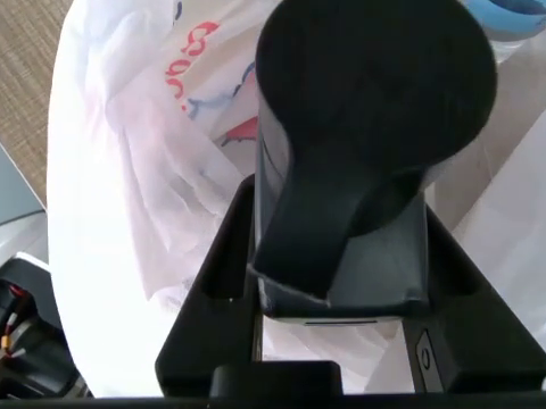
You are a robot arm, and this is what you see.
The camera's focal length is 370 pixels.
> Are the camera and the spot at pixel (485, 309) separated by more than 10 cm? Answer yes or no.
No
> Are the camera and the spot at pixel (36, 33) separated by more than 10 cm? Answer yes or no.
Yes
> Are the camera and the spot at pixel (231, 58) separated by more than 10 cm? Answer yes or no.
Yes
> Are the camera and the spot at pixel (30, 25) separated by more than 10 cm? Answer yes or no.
Yes
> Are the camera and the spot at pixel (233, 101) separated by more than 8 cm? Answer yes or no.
Yes
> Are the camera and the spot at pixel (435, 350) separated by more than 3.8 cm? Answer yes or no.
Yes
